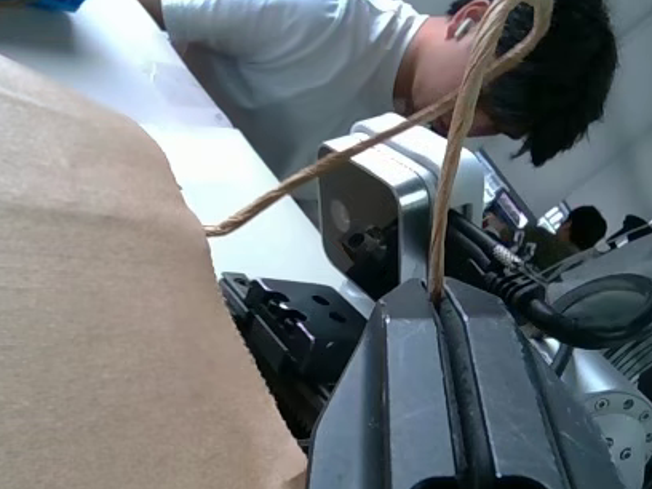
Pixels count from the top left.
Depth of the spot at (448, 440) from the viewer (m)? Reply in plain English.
Approximately 0.061 m.

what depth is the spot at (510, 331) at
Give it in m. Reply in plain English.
Around 0.075 m.

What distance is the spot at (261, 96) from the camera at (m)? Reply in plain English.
Around 0.824 m.

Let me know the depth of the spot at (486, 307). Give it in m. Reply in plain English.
Estimated at 0.080 m.

